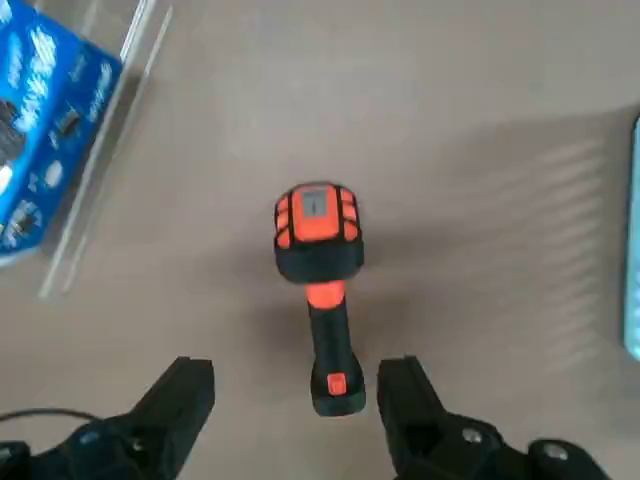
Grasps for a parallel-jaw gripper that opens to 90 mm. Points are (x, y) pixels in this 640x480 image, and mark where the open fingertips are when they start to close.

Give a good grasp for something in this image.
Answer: [[295, 303], [358, 299]]

